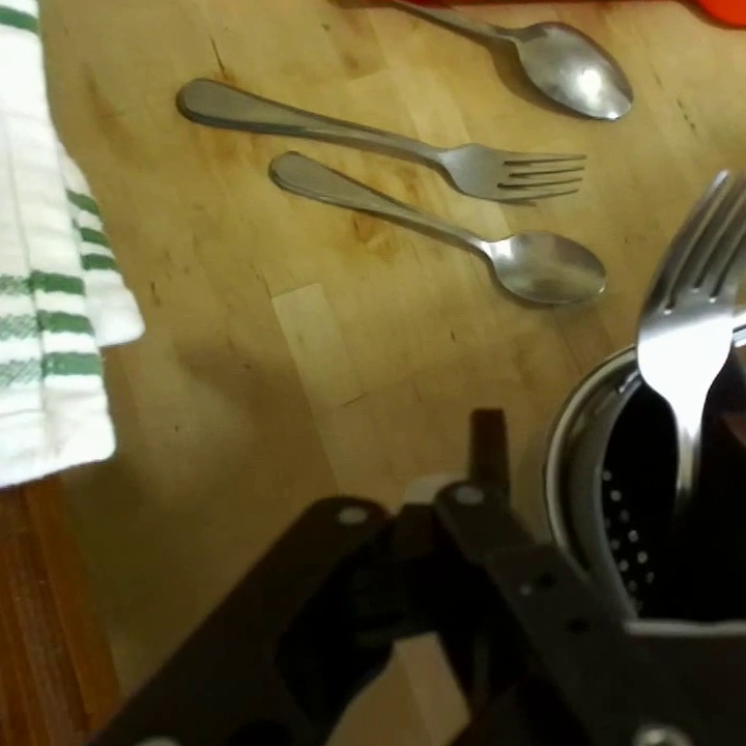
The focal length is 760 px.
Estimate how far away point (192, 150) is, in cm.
36.7
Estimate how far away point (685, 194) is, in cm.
37.8
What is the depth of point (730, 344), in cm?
18.7
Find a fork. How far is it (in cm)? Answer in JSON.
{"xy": [495, 174], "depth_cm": 37.1}
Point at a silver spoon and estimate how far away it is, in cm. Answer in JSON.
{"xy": [550, 273], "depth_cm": 34.8}
